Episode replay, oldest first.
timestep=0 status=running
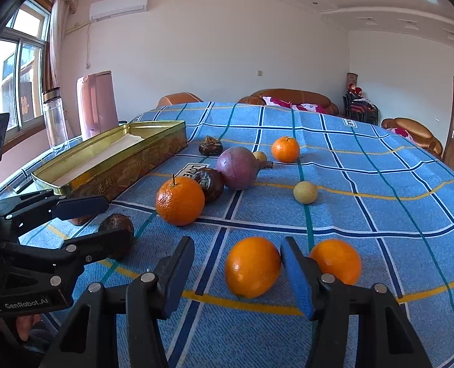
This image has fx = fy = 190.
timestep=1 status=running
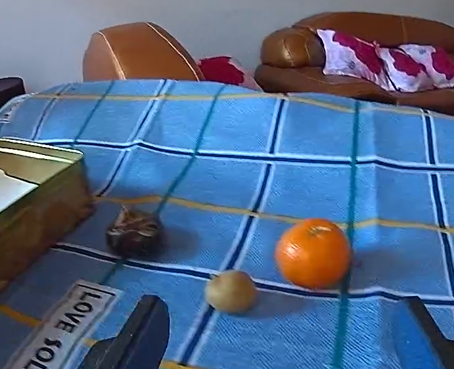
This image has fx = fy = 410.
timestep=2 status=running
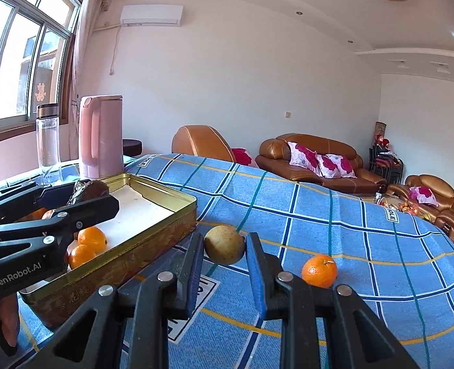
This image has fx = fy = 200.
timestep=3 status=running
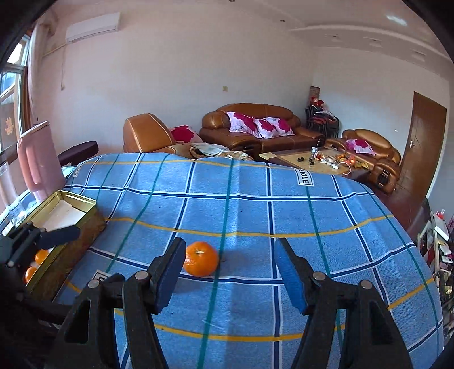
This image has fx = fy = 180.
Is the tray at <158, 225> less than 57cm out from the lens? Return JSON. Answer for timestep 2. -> {"answer": true}
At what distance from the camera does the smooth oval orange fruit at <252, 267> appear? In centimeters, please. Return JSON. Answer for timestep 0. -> {"answer_cm": 9.9}
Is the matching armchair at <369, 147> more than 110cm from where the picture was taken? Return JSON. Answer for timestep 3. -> {"answer": true}
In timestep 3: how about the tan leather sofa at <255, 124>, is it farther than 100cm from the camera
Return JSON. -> {"answer": true}
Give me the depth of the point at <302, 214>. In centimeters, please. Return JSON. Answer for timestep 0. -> {"answer_cm": 18.7}
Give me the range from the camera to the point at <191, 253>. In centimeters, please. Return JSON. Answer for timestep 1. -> {"answer_cm": 28.7}
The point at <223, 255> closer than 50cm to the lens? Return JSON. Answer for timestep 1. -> {"answer": true}
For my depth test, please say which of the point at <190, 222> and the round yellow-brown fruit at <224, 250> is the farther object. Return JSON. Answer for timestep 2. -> {"answer": "point at <190, 222>"}
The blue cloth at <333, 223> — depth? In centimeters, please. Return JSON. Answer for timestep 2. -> {"answer_cm": 32.5}
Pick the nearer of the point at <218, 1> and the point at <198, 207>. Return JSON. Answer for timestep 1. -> {"answer": "point at <198, 207>"}
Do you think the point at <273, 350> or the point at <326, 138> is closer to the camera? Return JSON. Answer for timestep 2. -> {"answer": "point at <273, 350>"}
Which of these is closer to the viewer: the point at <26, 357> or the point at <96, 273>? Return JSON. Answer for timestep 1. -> {"answer": "point at <26, 357>"}
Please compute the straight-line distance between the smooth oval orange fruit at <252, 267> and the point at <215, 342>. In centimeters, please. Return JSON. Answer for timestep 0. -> {"answer_cm": 5.4}
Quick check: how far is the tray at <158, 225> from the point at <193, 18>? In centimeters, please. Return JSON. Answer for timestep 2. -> {"answer_cm": 284.8}
